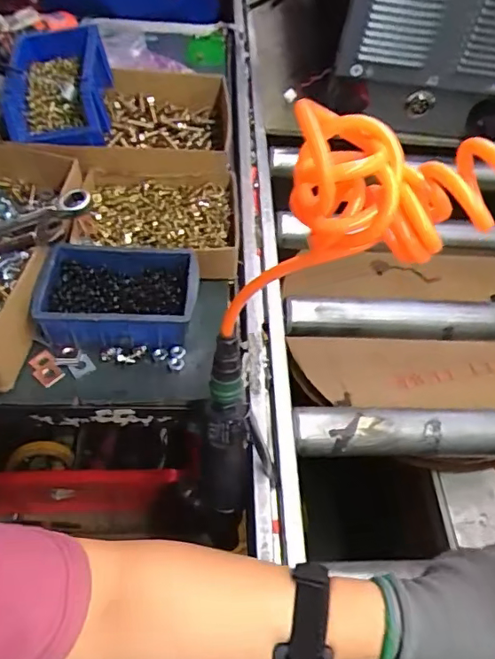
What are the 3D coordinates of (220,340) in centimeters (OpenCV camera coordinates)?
(-2.0, 0.8, 37.8)

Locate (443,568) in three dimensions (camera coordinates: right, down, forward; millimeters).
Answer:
(129, 158, 343)

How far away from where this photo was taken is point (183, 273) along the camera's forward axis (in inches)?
19.90

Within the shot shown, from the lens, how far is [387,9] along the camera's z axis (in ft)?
2.032

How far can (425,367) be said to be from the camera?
29.36 inches

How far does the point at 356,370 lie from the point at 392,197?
534mm

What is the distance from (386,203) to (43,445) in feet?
2.082

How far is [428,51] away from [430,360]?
1.354 ft

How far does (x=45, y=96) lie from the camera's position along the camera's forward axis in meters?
0.577

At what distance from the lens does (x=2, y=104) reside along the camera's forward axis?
564 mm

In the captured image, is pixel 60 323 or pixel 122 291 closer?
pixel 60 323

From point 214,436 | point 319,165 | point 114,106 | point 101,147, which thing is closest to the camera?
point 319,165

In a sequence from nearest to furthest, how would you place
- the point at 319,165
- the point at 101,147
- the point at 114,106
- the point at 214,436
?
1. the point at 319,165
2. the point at 214,436
3. the point at 101,147
4. the point at 114,106

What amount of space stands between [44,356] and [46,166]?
0.214m

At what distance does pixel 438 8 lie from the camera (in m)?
0.624

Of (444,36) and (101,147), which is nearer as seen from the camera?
(101,147)

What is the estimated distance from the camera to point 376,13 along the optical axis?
0.624 metres

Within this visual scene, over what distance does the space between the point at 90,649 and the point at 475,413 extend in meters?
0.408

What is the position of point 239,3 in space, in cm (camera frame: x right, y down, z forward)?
(-1.5, -62.8, 99.9)

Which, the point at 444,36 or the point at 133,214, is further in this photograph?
the point at 444,36

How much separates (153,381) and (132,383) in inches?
0.74

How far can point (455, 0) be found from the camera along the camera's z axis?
0.618 metres

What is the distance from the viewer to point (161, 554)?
1.078ft
